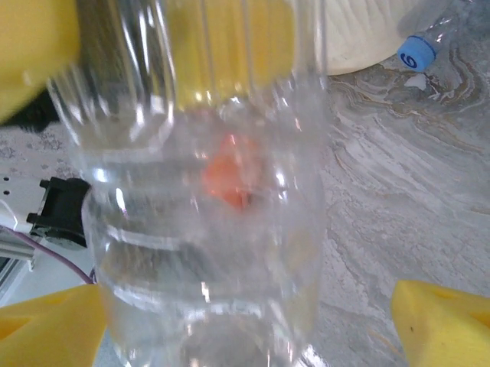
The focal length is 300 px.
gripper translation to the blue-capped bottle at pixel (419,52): Right by 15.8 cm; up by 6.5 cm; forward by 22.7 cm.
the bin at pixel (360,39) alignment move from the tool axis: Right by 11.9 cm; up by 7.7 cm.
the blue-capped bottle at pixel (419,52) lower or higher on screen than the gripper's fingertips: Higher.
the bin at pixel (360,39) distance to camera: 30.9 cm.
